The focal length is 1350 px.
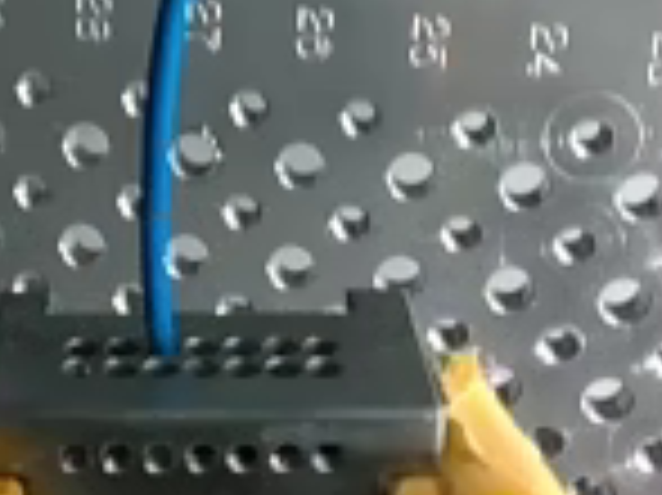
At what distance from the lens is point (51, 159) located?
24.9cm

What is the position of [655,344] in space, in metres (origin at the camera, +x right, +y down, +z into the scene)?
(0.059, 0.018, 0.257)

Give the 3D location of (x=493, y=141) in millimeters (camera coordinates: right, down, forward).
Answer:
(29, -19, 245)

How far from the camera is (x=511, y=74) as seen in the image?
0.241m

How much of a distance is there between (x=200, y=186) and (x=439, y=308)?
0.163 ft

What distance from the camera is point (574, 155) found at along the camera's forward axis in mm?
245

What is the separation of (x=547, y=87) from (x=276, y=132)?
0.157 feet

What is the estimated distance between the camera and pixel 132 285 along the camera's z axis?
258 mm

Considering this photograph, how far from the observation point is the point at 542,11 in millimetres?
237

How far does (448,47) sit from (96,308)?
0.082 m

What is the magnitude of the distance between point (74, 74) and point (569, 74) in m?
0.088

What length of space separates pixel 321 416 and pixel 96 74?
12.9 cm

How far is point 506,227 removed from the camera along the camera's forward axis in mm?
250

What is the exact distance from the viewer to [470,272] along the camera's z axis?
0.830ft

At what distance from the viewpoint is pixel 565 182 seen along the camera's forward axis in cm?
24.7

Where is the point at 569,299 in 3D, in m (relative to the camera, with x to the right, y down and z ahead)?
(0.043, 0.009, 0.254)

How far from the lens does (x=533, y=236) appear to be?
0.820ft

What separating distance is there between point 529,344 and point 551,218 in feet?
0.081
